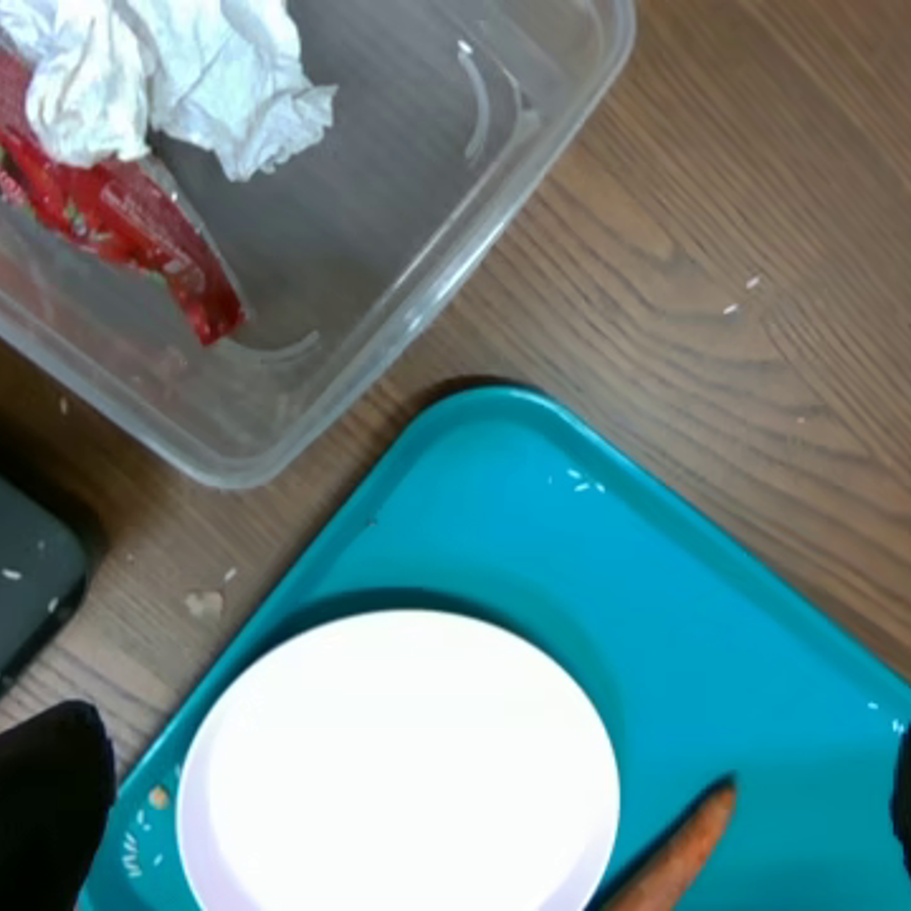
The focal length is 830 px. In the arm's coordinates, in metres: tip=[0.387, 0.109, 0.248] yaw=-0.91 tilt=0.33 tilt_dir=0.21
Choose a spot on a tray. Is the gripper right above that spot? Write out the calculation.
Tray: pixel (507, 522)
Going straight down, the gripper lands at: (417, 444)
Error right in the picture ≈ 0.039 m
Error up in the picture ≈ -0.035 m
Picture right, in the arm's axes = (cos(yaw), sin(yaw)) = (cos(-0.91), sin(-0.91)) = (0.614, -0.790)
Picture up, in the arm's axes = (-sin(yaw), cos(yaw)) = (0.790, 0.614)
Move = error right · picture right + error up · picture up = 0.039 · (0.614, -0.790) + (-0.035) · (0.790, 0.614) = (-0.004, -0.052) m
New position = tip + move = (0.387, 0.109) + (-0.004, -0.052) = (0.383, 0.057) m
Length of the move = √((-0.004)² + (-0.052)²) = 0.052 m
Lined up (within 0.02 m)? 0.052 ≥ 0.02, so no
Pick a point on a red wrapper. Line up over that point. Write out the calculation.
Red wrapper: pixel (102, 203)
Going straight down, the gripper lands at: (417, 444)
Error right in the picture ≈ -0.107 m
Error up in the picture ≈ 0.088 m
Picture right, in the arm's axes = (cos(yaw), sin(yaw)) = (cos(-0.91), sin(-0.91)) = (0.614, -0.790)
Picture up, in the arm's axes = (-sin(yaw), cos(yaw)) = (0.790, 0.614)
Move = error right · picture right + error up · picture up = -0.107 · (0.614, -0.790) + 0.088 · (0.790, 0.614) = (0.004, 0.139) m
New position = tip + move = (0.387, 0.109) + (0.004, 0.139) = (0.391, 0.248) m
Length of the move = √(0.004² + 0.139²) = 0.139 m
Lined up before moving (within 0.02 m)? 0.139 ≥ 0.02, so no
